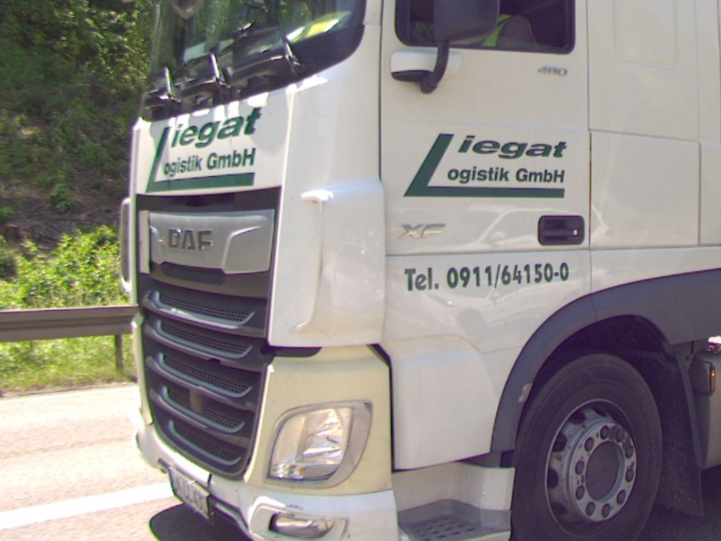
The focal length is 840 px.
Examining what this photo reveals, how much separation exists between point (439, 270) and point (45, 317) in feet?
23.6

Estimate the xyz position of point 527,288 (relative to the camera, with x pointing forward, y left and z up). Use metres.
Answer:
(3.32, -0.67, -0.07)

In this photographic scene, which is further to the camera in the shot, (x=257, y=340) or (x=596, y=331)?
(x=596, y=331)

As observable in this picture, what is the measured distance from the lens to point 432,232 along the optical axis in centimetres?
307

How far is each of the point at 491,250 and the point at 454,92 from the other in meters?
0.61

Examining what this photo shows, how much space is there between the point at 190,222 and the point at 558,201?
2.15m

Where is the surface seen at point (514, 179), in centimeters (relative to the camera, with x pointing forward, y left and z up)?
(324, -60, 34)

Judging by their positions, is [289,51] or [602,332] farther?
[602,332]

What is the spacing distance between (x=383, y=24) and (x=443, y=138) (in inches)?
18.6

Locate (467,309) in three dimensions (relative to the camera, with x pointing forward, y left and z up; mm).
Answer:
(3205, -414, -146)

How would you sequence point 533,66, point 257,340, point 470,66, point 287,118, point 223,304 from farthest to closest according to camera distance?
point 223,304 → point 257,340 → point 287,118 → point 533,66 → point 470,66

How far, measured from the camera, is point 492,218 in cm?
324

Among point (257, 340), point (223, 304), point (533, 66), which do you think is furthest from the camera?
point (223, 304)

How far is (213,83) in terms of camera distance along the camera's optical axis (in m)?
4.61

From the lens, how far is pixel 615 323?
14.0ft

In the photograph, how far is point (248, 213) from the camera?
4.08m

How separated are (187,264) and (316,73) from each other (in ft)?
5.61

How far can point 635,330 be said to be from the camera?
422cm

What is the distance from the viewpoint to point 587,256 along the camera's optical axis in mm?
3498

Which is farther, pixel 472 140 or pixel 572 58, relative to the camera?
pixel 572 58

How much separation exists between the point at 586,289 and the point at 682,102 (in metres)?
1.09

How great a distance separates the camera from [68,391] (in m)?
8.81

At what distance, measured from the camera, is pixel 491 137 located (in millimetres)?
3207
